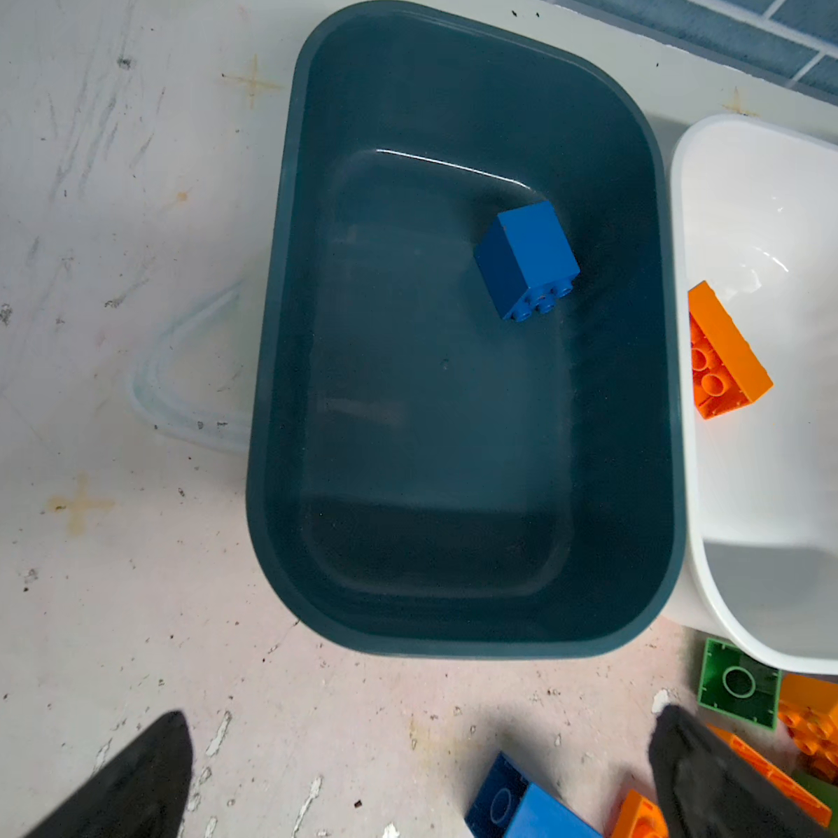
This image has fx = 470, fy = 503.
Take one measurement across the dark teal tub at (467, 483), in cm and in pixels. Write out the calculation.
Real span: about 16.6 cm
Edge pixels: (265, 318), (679, 348)
Span in pixels = sqrt((679 - 265)^2 + (348 - 318)^2) = 415 px
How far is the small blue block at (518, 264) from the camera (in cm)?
22.7
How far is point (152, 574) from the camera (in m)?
0.198
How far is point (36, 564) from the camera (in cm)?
18.9
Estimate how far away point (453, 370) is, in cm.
24.2
